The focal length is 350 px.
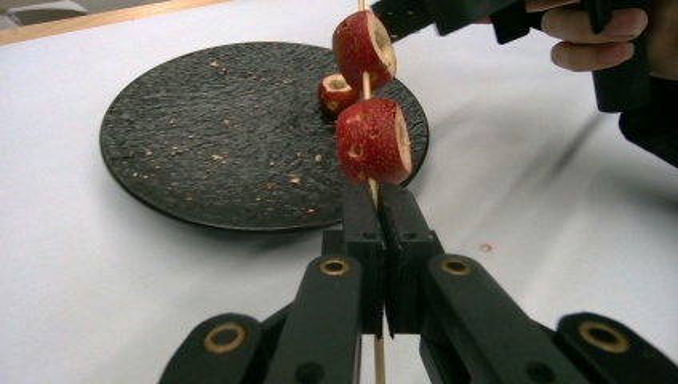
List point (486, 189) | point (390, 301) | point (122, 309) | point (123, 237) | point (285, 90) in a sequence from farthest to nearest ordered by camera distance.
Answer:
1. point (285, 90)
2. point (486, 189)
3. point (123, 237)
4. point (122, 309)
5. point (390, 301)

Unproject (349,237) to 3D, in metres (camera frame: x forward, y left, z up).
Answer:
(0.079, -0.002, -0.010)

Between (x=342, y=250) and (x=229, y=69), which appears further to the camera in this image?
(x=229, y=69)

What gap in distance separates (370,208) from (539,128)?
10.22 inches

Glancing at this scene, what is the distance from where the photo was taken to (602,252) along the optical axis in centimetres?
20.3

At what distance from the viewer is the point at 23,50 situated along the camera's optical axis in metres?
0.303

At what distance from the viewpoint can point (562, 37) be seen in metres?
0.184

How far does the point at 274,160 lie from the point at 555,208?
0.185 metres

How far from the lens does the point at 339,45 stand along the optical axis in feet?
0.429

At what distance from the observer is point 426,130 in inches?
9.25

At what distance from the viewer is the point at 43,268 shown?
166 mm

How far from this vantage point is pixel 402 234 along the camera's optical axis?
79 mm

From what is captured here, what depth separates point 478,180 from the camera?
9.41 inches

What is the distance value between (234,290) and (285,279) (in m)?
0.025

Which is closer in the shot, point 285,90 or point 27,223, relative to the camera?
point 27,223

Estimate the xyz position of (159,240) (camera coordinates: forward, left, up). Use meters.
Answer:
(0.182, 0.095, -0.026)

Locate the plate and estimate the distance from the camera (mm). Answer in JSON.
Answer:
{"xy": [208, 128], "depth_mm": 233}

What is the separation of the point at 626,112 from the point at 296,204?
8.87 inches

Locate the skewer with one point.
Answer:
(374, 194)
